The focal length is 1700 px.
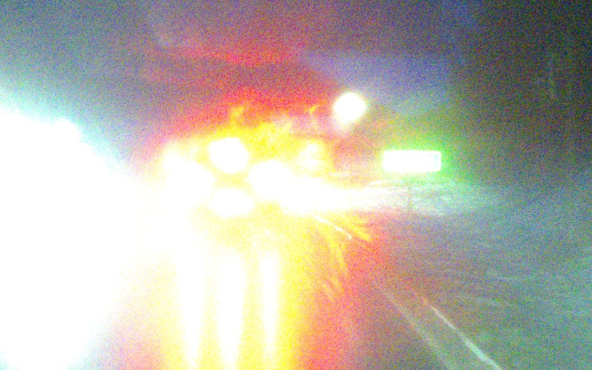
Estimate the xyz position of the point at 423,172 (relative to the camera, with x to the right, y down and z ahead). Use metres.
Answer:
(2.41, -0.24, 32.01)

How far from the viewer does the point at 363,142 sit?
39980mm

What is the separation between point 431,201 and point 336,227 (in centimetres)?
187

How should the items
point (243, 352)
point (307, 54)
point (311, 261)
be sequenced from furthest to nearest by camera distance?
point (307, 54) → point (311, 261) → point (243, 352)

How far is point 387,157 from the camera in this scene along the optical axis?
32091mm

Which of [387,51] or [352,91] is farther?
[352,91]

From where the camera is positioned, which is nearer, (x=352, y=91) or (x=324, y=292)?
(x=324, y=292)

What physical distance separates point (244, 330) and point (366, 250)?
12.6 ft

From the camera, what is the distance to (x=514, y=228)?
3225cm

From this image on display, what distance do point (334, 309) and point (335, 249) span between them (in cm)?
113

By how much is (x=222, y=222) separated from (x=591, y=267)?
9.63 meters

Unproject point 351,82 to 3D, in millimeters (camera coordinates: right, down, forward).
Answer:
(1308, -2397, 39950)

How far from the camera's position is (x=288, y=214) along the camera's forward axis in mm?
29327

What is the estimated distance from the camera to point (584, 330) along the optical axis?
604 inches

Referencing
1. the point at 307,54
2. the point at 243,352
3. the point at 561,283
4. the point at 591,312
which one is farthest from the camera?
the point at 307,54

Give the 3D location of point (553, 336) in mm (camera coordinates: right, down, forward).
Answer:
(2093, 1224, 13802)

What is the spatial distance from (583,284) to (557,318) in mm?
3557

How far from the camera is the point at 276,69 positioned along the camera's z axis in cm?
3997

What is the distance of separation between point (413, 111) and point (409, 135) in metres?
0.45

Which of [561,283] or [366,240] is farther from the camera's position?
[366,240]

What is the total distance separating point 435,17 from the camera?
104 ft

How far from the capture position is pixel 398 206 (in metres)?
32.0

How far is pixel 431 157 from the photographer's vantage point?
105 feet
